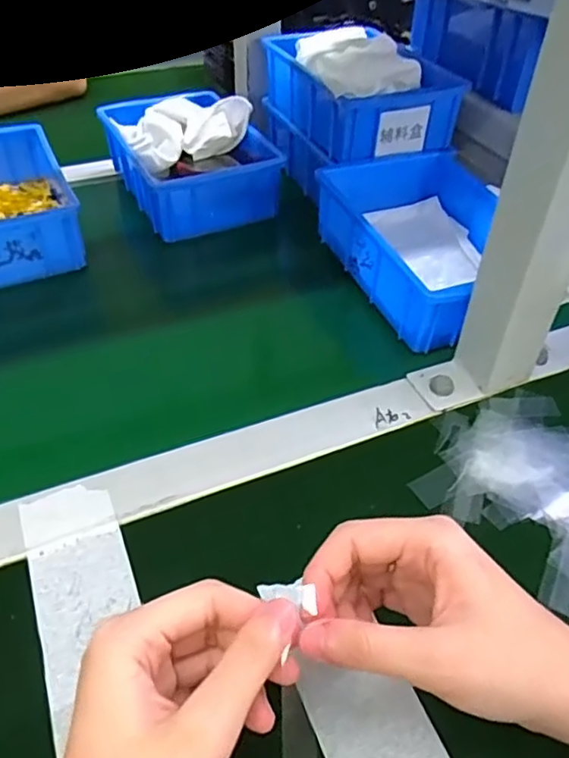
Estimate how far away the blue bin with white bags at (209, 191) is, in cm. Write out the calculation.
Opposite edges: (113, 164), (284, 164)
Actual span ≈ 18.2 cm
Span in the image = 284 − 113 = 171 px
Focal length ≈ 610 px
Depth = focal length × actual span / span in the image = 610 × 18.2 / 171 = 64.9 cm
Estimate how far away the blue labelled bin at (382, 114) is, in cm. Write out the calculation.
Opposite edges: (266, 89), (457, 118)
Actual span ≈ 20.4 cm
Span in the image = √((457 − 266)² + (118 − 89)²) = 193 px
Depth = focal length × actual span / span in the image = 610 × 20.4 / 193 = 64.5 cm
